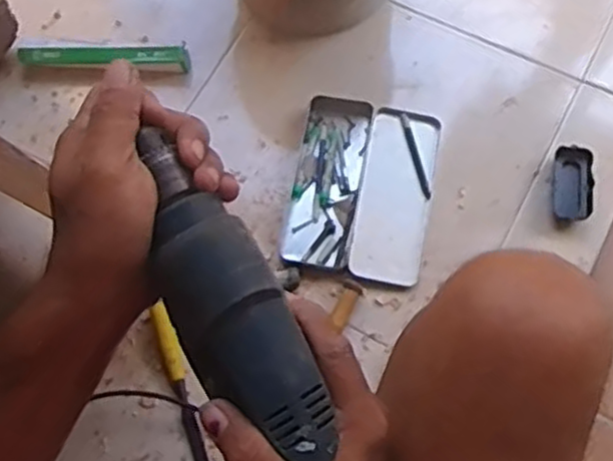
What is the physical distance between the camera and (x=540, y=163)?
1.01 meters

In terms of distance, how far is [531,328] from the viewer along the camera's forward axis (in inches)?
15.96

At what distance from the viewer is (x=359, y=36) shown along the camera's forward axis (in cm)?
109.1

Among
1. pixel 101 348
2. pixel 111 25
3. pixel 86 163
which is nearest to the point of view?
pixel 86 163

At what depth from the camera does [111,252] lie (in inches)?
14.65

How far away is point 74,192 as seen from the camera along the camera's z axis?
365 mm

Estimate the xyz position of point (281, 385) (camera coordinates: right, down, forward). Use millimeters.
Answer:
(-13, 82, 377)

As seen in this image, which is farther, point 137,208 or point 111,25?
point 111,25

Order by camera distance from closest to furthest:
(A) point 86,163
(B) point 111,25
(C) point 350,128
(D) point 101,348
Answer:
(A) point 86,163
(D) point 101,348
(C) point 350,128
(B) point 111,25

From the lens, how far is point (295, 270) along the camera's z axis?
0.96 m

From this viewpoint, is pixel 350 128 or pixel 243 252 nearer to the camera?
pixel 243 252

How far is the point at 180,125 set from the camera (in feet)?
1.33

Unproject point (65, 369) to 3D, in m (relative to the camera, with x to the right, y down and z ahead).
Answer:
(-0.134, 0.077, 0.394)

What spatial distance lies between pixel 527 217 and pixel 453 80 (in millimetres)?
243

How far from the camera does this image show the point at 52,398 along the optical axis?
0.40 meters

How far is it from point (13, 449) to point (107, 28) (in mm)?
892

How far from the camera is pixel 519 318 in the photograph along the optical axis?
1.341 feet

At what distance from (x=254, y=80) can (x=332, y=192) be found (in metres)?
0.24

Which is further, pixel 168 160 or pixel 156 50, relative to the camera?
pixel 156 50

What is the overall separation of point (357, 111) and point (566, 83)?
0.32m

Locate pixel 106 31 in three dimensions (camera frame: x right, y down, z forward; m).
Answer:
(-0.322, -0.320, 1.137)

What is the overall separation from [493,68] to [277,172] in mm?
369

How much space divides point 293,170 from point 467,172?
9.73 inches
